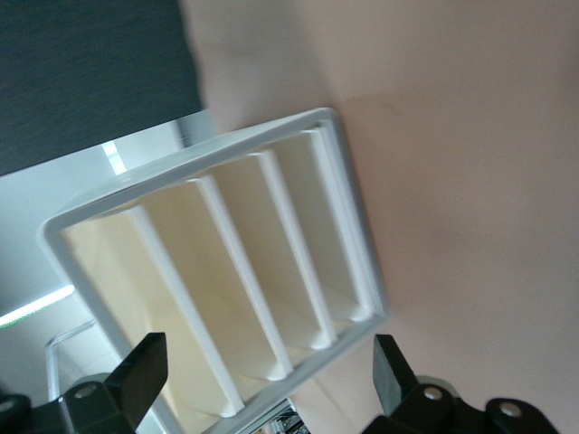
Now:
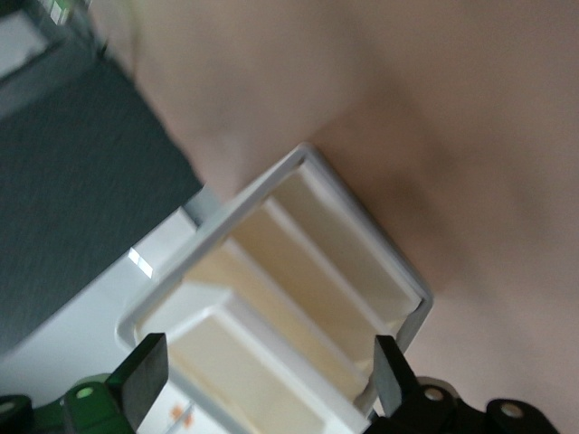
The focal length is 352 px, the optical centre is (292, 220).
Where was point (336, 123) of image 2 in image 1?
[374, 99]
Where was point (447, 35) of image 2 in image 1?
[555, 48]
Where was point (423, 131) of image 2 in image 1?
[465, 148]
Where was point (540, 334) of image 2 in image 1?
[473, 389]
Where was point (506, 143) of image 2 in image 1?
[549, 199]
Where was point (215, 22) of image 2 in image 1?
out of view
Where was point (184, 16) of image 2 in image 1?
out of view
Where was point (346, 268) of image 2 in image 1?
[316, 252]
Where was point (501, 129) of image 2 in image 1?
[553, 183]
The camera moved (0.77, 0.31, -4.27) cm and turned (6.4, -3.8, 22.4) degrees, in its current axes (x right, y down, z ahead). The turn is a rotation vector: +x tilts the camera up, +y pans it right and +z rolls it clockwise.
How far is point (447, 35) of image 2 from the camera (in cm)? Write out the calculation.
Same point in image 1: (555, 48)
Lens distortion: small
Corrected for the turn = (555, 48) rotated by (-6.4, 3.8, -22.4) degrees = (496, -1)
Disparity in x = 496 - 447 = 49 px
Pixels from centre = 496 - 292 = 204 px
Depth = (focal length × move right - pixels from centre × move ahead) / disparity = (352 × 0.77 - 204 × (-4.27)) / 49 = (271.04 - (-871.08)) / 49 = 1142.12 / 49 = 23.3 cm
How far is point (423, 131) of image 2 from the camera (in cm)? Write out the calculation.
Same point in image 1: (465, 148)
Lens distortion: small
Corrected for the turn = (465, 148) rotated by (-6.4, 3.8, -22.4) degrees = (456, 121)
Disparity in x = 456 - 423 = 33 px
Pixels from centre = 456 - 292 = 164 px
Depth = (focal length × move right - pixels from centre × move ahead) / disparity = (352 × 0.77 - 164 × (-4.27)) / 33 = (271.04 - (-700.28)) / 33 = 971.32 / 33 = 29.4 cm
